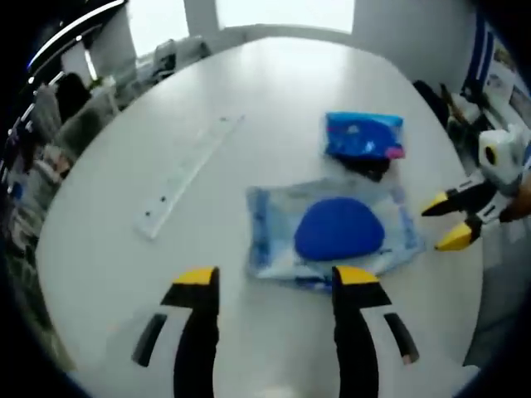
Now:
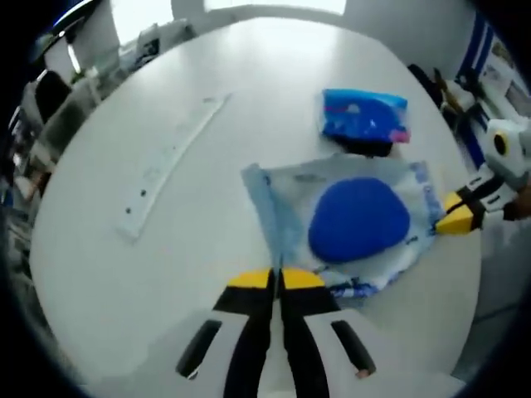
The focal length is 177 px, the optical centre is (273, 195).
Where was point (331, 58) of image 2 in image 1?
[338, 78]
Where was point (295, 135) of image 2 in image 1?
[301, 154]
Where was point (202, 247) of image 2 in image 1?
[214, 249]
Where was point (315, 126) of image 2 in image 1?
[320, 145]
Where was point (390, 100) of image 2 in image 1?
[388, 120]
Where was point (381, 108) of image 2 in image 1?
[379, 127]
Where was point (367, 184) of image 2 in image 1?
moved
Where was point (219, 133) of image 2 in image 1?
[233, 151]
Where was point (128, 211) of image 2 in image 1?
[147, 214]
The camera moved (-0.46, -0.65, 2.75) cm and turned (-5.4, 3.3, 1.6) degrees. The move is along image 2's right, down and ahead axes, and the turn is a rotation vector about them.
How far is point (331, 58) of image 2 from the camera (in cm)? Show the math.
Same point in image 1: (338, 78)
Lens distortion: too large to triangulate
Depth by eye: about 40.3 cm
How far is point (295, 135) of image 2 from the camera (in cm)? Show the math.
Same point in image 1: (301, 154)
Lens distortion: small
With the camera's turn undone = (301, 154) rotated by (5.4, -3.3, -1.6) degrees = (290, 136)
Shift in x = 290 - 295 = -5 px, too small to triangulate
Depth by eye: about 23.2 cm
